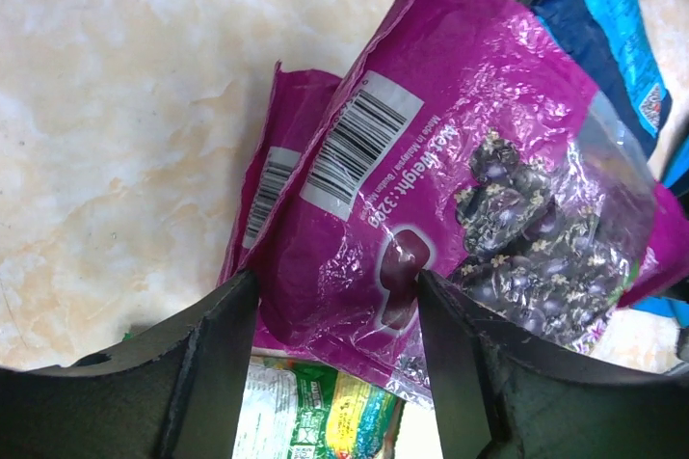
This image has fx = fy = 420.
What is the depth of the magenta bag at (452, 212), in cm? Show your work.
Real size ~ 13.1 cm
Edge pixels: (308, 350), (591, 80)
Size in pixels = sqrt((591 - 308)**2 + (350 - 80)**2) = 391 px
Distance = focal length * real size / size in pixels = 420 * 13.1 / 391 = 14.1 cm
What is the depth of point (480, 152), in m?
0.131
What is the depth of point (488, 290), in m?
0.141
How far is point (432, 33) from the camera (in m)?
0.125
